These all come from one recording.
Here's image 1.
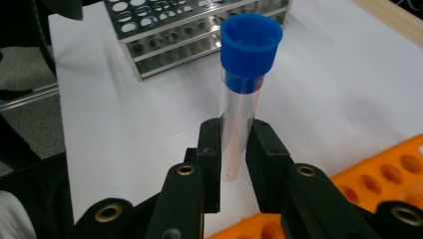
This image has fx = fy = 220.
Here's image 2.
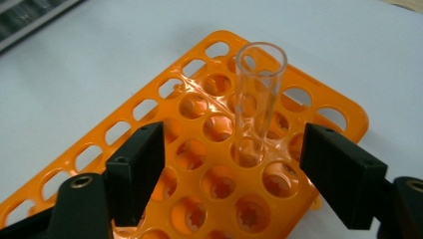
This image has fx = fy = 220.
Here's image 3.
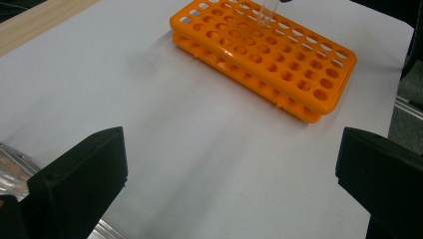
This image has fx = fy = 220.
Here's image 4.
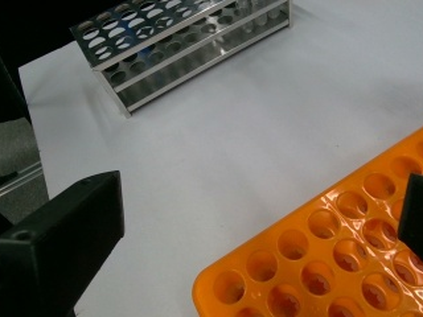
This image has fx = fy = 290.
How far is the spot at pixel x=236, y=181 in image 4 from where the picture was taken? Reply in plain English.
It's about 25.9 cm away.

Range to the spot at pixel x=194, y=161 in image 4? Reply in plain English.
It's 28.3 cm away.

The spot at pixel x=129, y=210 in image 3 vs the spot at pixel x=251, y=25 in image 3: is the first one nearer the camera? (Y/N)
Y

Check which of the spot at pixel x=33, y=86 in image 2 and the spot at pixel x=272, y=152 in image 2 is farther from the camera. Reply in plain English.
The spot at pixel x=33, y=86 in image 2 is deeper.

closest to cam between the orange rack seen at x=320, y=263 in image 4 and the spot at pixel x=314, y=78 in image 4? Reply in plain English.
The orange rack seen at x=320, y=263 in image 4 sits closer.

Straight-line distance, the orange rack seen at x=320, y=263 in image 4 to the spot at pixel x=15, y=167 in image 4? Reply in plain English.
It comes to 149.5 cm.

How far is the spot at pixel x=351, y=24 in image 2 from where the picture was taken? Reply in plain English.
Around 21.2 cm.

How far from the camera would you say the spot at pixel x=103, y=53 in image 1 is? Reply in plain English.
Approximately 33.7 cm.

